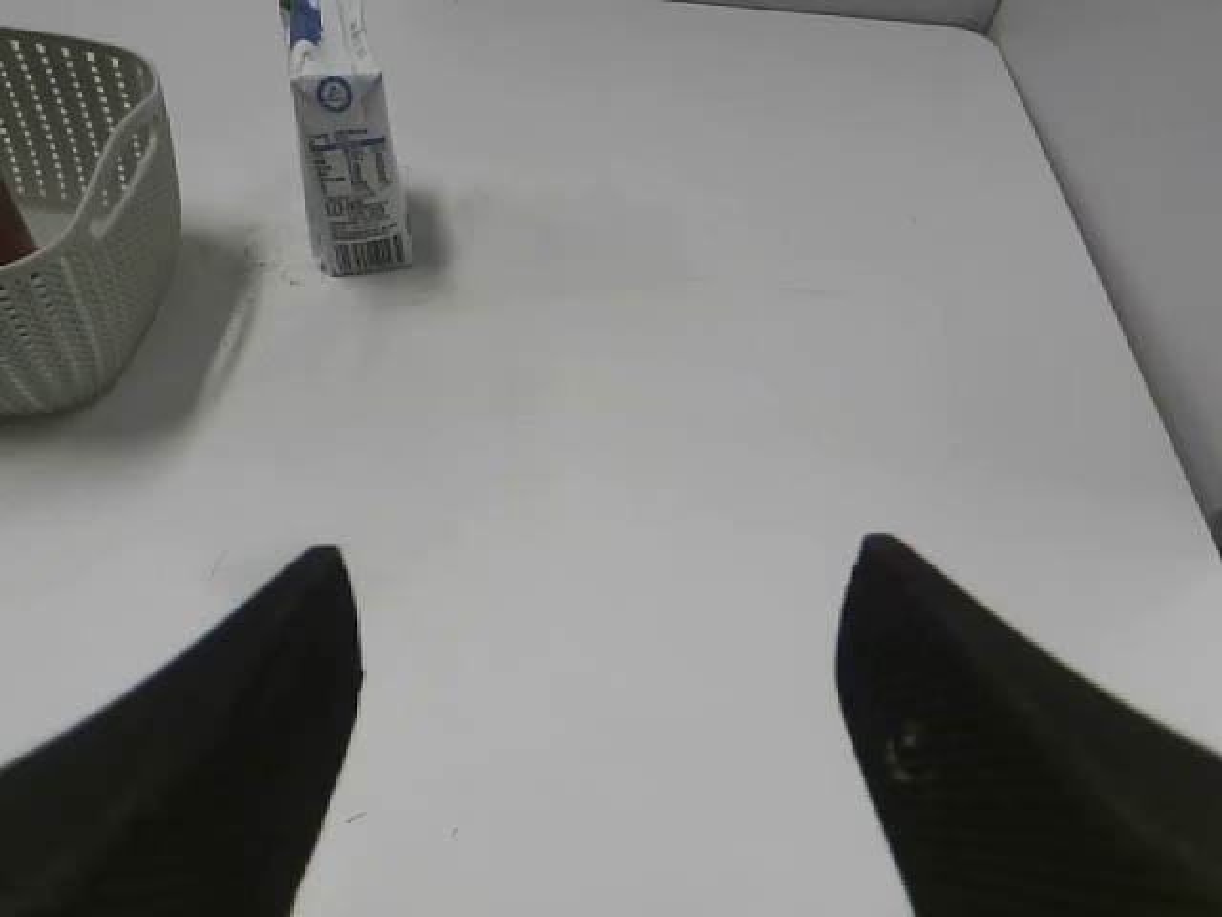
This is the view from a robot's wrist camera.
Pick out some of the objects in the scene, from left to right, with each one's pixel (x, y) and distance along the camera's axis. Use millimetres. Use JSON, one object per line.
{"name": "dark red object", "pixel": [16, 239], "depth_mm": 365}
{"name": "white plastic basket", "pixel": [86, 155], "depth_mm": 433}
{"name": "white milk carton", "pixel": [356, 205], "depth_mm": 416}

